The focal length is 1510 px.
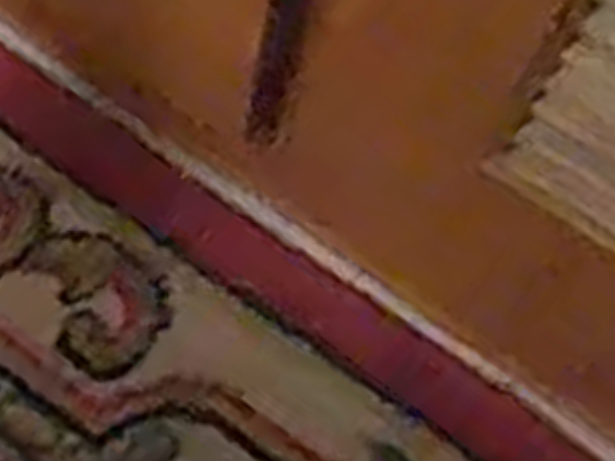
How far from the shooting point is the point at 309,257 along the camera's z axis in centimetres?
80.3

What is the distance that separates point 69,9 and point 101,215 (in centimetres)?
18.4

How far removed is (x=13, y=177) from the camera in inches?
32.19

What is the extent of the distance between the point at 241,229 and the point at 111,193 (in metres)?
0.074

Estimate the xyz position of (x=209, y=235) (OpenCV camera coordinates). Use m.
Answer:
(-0.052, 0.003, 0.804)

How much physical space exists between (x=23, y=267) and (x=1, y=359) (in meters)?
0.052

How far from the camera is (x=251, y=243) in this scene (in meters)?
0.803

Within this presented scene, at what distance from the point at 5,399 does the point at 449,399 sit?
0.229 m

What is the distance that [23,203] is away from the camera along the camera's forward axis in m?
0.814

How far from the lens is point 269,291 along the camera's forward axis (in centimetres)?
80.0

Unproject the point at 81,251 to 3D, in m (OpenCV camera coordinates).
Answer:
(-0.122, 0.011, 0.808)

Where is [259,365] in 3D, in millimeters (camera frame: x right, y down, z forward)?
(-26, 70, 795)

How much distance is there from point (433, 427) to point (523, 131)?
0.234m

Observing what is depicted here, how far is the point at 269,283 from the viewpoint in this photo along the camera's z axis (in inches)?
31.53

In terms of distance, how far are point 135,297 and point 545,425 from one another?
0.716ft

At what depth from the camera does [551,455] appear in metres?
0.782

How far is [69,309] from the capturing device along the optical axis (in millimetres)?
799

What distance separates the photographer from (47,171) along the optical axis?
82.0 centimetres
